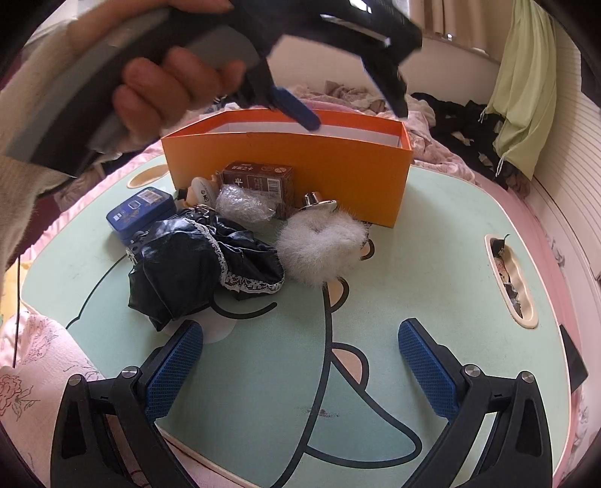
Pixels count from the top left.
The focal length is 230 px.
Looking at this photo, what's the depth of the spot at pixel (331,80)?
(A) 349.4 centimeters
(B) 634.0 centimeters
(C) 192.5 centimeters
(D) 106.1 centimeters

(D)

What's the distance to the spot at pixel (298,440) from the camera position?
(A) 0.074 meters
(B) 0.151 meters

(A)

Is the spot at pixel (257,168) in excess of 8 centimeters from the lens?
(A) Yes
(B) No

(A)

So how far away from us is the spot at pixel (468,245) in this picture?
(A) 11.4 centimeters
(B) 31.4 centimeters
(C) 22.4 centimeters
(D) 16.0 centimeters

(D)

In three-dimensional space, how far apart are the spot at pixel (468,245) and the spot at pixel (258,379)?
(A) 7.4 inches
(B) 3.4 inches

(A)

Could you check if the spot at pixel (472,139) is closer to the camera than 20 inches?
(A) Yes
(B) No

(B)

